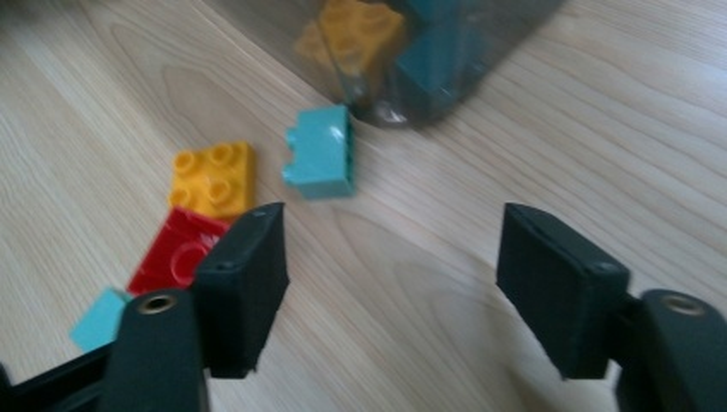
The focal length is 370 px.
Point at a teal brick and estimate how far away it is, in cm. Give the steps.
Pixel: (321, 153)
Edges: (318, 109), (318, 198)
Size in the image = 198 - 109 = 89 px
Actual size: about 3.4 cm
Depth = focal length * actual size / size in the image = 370 * 3.4 / 89 = 14.1 cm
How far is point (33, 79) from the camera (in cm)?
20.7
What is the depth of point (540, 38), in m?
0.153
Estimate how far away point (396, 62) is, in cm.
13.4
